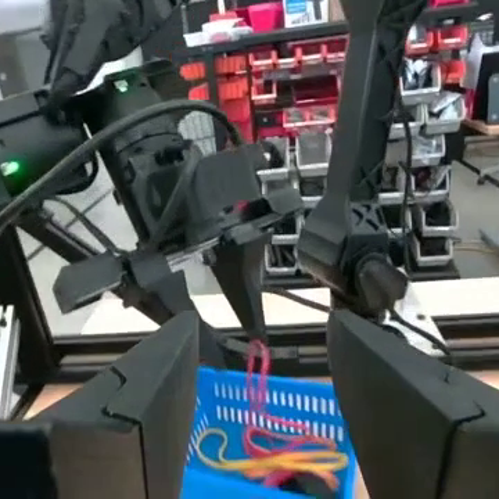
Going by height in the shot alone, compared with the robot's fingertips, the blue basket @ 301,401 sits lower.
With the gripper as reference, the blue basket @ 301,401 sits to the right.
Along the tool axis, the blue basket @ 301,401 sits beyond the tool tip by 225 millimetres.
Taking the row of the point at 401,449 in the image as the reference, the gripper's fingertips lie above it.
